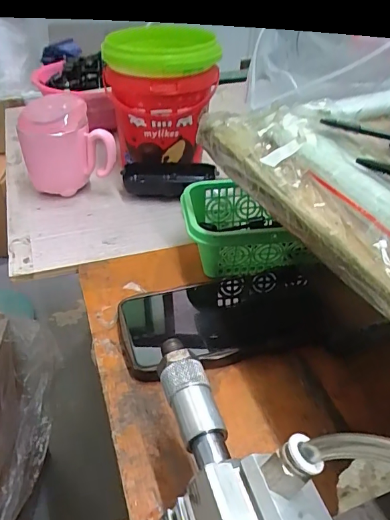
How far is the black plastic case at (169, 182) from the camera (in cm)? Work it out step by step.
Opposite edges: (121, 176), (215, 177)
Actual span ≈ 11.2 cm
Apparent span = √((215 - 121)² + (177 - 176)²) = 94 px
Focal length ≈ 430 px
Distance = focal length · actual span / apparent span = 430 · 11.2 / 94 = 51.2 cm
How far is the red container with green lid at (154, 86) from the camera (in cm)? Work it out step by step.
Opposite edges: (161, 24), (161, 162)
Actual span ≈ 16.7 cm
Apparent span = 162 - 24 = 138 px
Distance = focal length · actual span / apparent span = 430 · 16.7 / 138 = 52.0 cm
